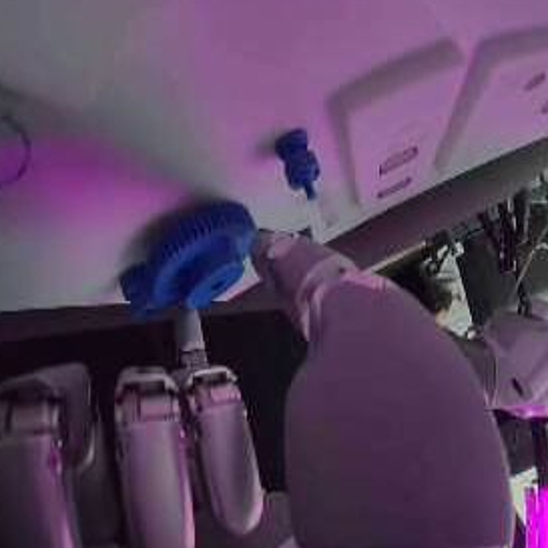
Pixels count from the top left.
Query: How far is the short blue peg at (296, 161) from me, looking through this camera?
Result: approximately 10.3 cm
Query: Along the viewing direction, how far away is the gear at (195, 253)?
Result: approximately 12.2 cm
Query: please estimate depth for pixel (261, 129)
Result: approximately 9.5 cm
